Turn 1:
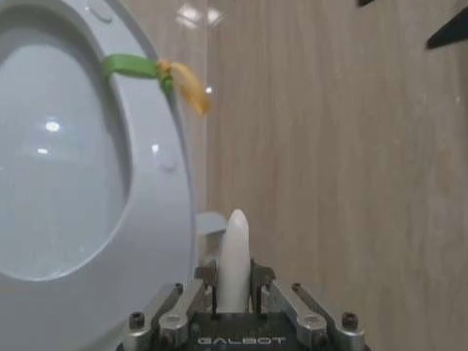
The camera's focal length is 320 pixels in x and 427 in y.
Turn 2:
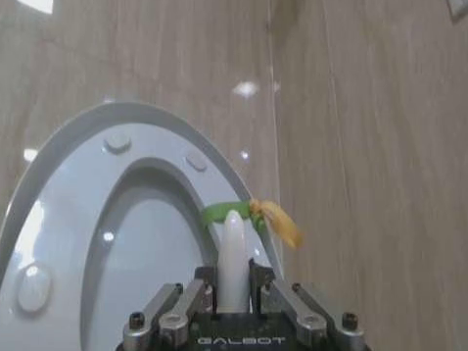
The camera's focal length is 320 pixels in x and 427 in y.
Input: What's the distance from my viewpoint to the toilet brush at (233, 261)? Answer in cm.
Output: 19.0
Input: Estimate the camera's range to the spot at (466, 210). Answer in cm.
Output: 56.7
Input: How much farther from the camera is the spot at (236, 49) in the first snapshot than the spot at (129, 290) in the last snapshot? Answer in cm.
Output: 48.2
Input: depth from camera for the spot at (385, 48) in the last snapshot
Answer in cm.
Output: 76.4
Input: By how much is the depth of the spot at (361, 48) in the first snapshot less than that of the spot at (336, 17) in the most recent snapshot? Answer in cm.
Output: 30.4
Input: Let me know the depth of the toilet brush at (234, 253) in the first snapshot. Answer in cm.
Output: 19.2
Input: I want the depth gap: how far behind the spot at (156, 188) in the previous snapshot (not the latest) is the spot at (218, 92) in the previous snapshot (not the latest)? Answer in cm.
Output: 55.6
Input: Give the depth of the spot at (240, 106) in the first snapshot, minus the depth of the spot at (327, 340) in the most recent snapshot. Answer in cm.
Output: 75.4
